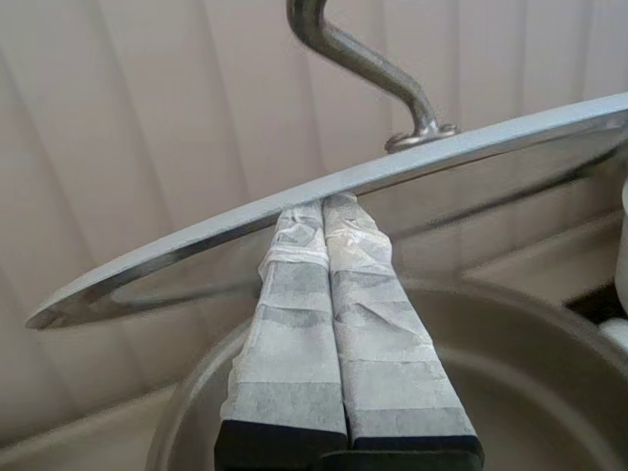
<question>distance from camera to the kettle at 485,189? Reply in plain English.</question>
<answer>There isn't a kettle in this view.</answer>
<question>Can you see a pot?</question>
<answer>Yes.</answer>
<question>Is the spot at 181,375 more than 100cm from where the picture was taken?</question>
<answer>No.</answer>
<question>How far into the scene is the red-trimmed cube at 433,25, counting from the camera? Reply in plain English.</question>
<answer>There isn't a red-trimmed cube in this view.</answer>
